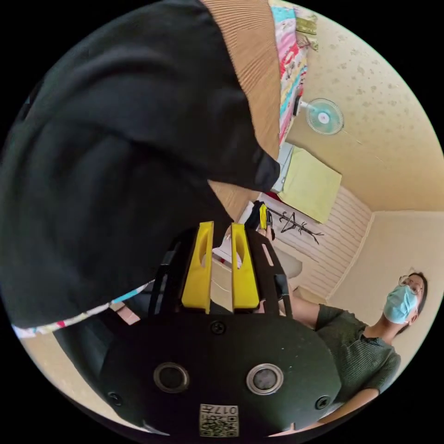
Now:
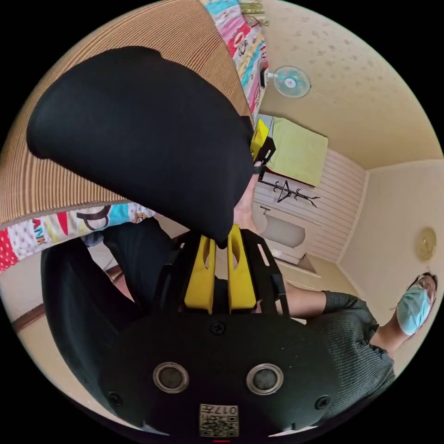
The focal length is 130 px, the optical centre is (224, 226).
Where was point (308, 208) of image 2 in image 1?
[310, 243]
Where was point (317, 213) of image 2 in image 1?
[318, 249]
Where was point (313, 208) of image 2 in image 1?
[315, 243]
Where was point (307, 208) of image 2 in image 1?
[309, 242]
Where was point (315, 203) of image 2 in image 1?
[317, 239]
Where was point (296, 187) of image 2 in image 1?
[302, 220]
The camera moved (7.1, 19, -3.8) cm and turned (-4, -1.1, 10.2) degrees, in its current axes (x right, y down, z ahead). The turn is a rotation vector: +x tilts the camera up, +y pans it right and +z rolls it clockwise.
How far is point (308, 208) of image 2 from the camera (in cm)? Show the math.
Same point in image 1: (310, 243)
Lens distortion: too large to triangulate
Depth by eye ≈ 193.8 cm
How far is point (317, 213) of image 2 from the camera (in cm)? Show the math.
Same point in image 1: (318, 249)
Lens distortion: too large to triangulate
Depth by eye ≈ 191.9 cm
